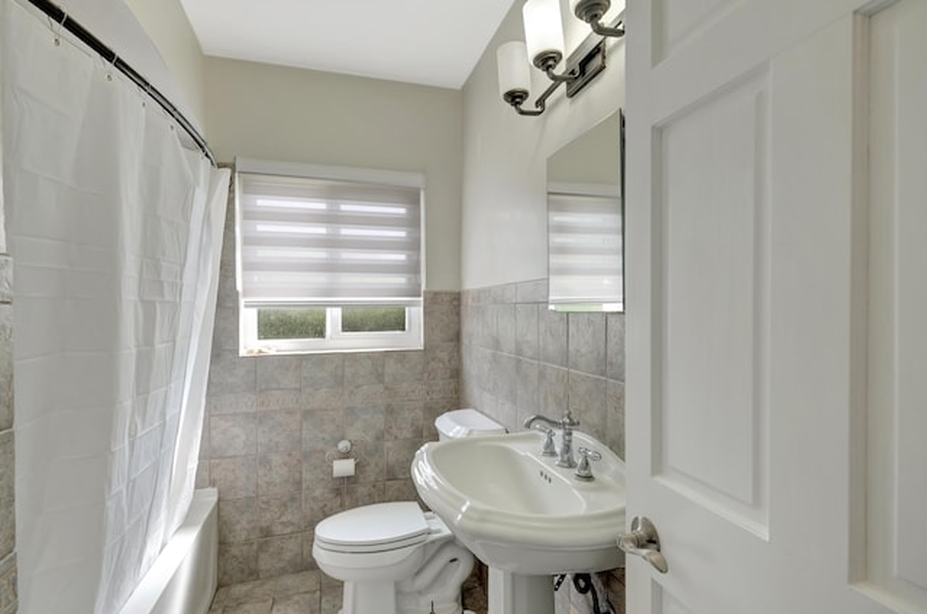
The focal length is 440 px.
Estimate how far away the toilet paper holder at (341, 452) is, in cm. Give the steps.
Opposite edges: (323, 456), (362, 454)
Physical size ≈ 19.2 cm
Apparent size = √((362 − 323)² + (456 − 454)²) = 39 px
Depth = focal length × physical size / apparent size = 440 × 19.2 / 39 = 216.6 cm
